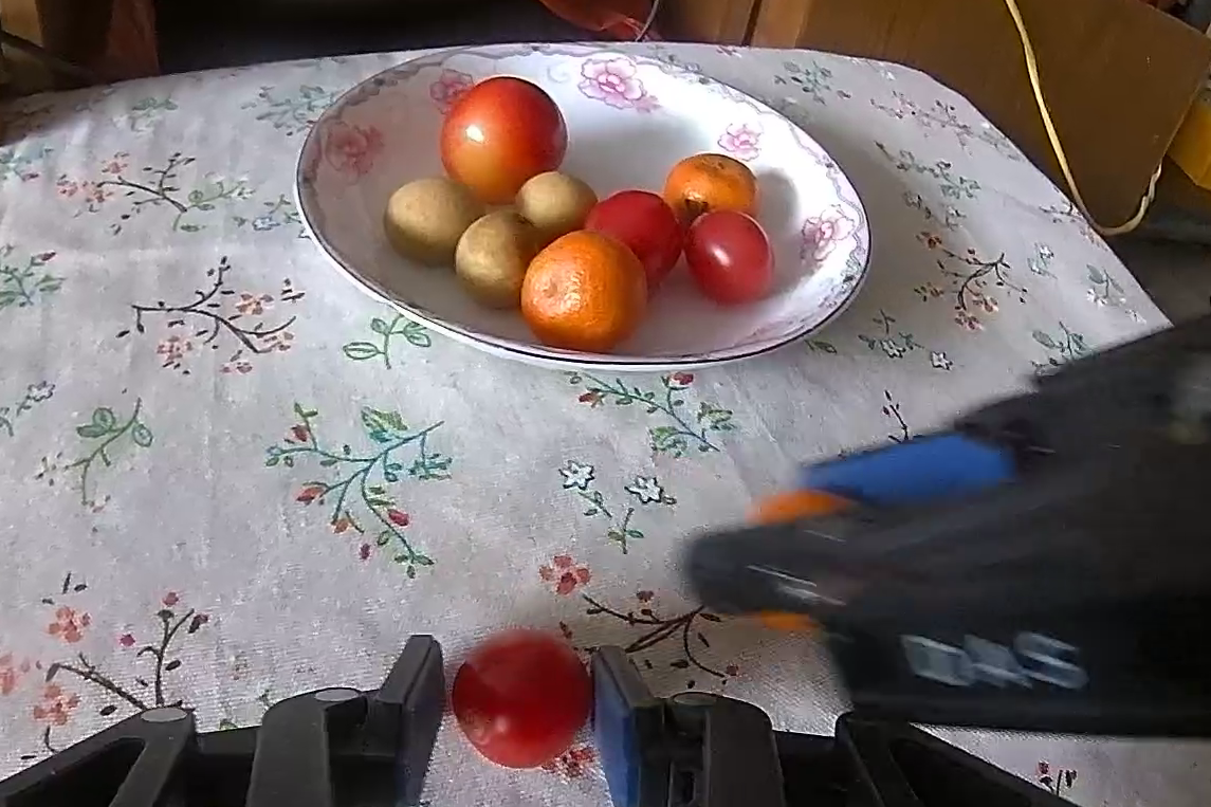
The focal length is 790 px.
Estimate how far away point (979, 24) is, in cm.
36.2
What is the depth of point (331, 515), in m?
0.188
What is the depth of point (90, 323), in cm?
21.6
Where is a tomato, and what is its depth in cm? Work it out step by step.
Pixel: (521, 698)
Edges: (466, 738), (581, 657)
Size in the image = √((581 - 466)² + (738 - 657)²) = 141 px
Real size ≈ 2.6 cm
Distance from the camera = focal length · real size / size in the image = 790 · 2.6 / 141 = 14.6 cm
